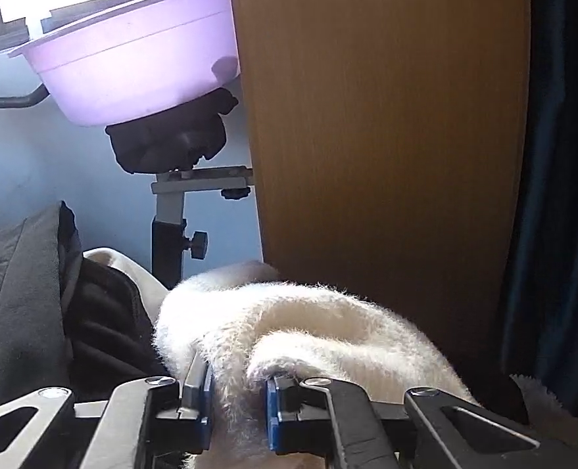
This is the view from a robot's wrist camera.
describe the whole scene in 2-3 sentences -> A two-jaw gripper at the bottom has a fluffy cream-coloured cloth between its jaws. Behind it are a tall brown wooden panel and a pale blue wall, with a light purple tub resting on a black padded seat on a metal post at the upper left. Dark fabric sits along the left side and a dark blue curtain hangs on the right.
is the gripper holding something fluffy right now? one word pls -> Yes
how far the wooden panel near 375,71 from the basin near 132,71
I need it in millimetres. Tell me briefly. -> Somewhere around 437 mm.
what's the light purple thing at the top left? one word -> Basin
